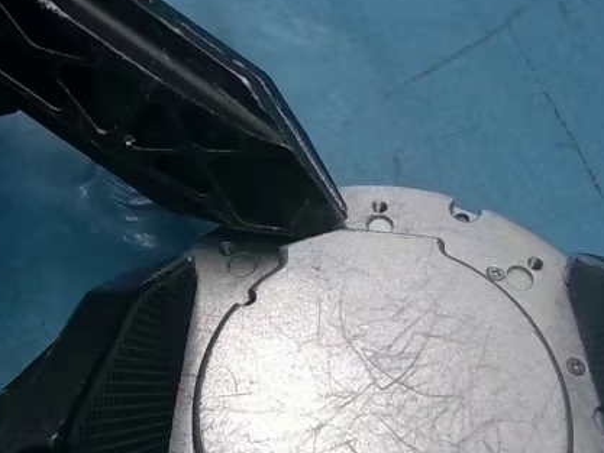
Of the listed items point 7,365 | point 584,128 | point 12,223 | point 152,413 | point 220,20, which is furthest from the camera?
point 220,20

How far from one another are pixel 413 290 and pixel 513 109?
0.11 m

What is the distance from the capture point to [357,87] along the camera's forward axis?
18.5 centimetres

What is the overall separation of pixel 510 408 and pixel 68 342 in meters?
0.06

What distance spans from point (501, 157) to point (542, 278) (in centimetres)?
7.7

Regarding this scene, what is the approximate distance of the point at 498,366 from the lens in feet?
0.29

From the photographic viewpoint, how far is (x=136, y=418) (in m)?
0.08

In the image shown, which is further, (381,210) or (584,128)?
(584,128)

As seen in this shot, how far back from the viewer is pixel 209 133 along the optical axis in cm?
9.9

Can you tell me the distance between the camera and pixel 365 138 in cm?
17.4

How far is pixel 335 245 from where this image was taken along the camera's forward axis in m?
0.10

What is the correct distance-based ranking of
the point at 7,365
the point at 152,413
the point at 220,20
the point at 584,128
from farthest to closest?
the point at 220,20
the point at 584,128
the point at 7,365
the point at 152,413

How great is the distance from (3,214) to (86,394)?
11.2 centimetres

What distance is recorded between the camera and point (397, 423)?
85 mm

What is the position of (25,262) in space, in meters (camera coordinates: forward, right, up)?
(0.149, -0.071, -0.009)

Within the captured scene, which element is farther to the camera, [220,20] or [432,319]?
[220,20]

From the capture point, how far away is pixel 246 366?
0.300 ft

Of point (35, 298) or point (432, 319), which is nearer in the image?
point (432, 319)

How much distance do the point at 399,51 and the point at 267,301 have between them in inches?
5.05

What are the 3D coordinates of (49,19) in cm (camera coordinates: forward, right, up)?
(9.2, -4.1, 3.3)

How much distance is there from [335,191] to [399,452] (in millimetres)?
46

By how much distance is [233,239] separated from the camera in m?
0.11

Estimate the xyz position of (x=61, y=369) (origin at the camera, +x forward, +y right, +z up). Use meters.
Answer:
(0.066, -0.027, -0.016)
